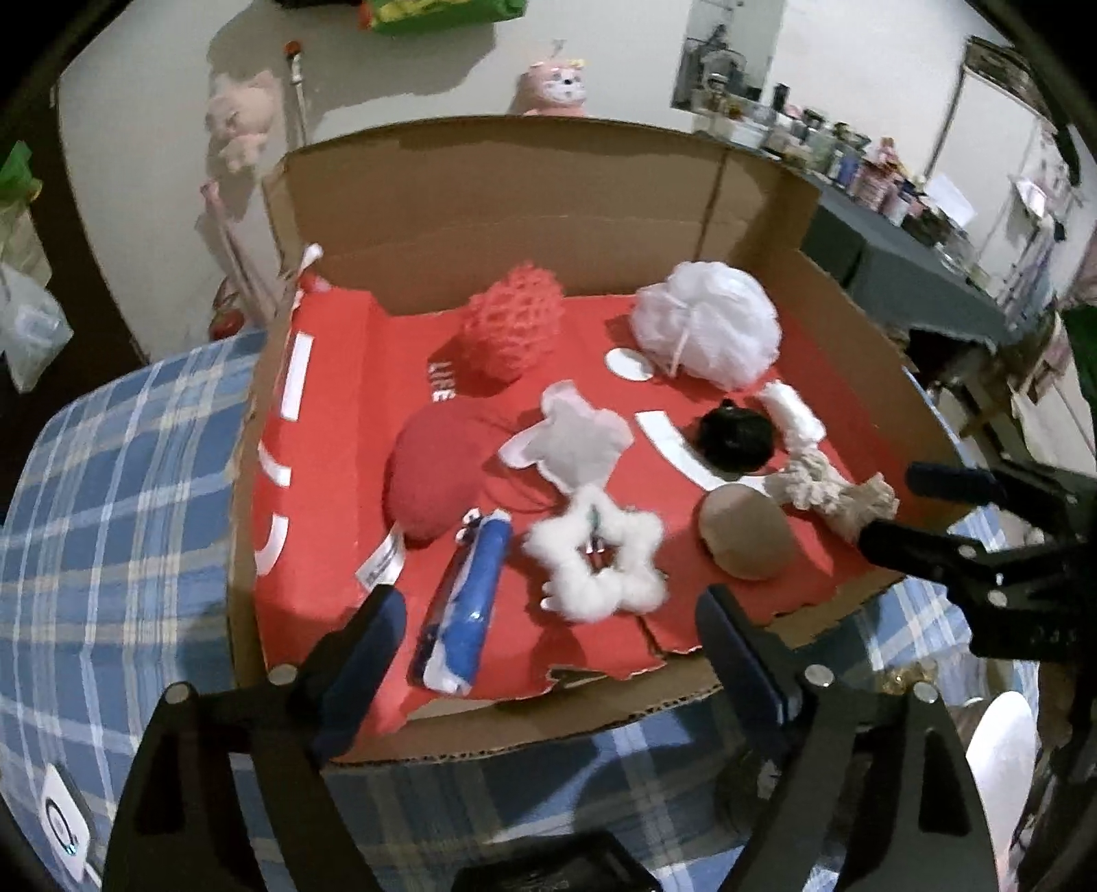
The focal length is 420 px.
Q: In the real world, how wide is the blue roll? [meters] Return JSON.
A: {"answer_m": 0.018}
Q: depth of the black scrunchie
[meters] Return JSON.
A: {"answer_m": 0.202}
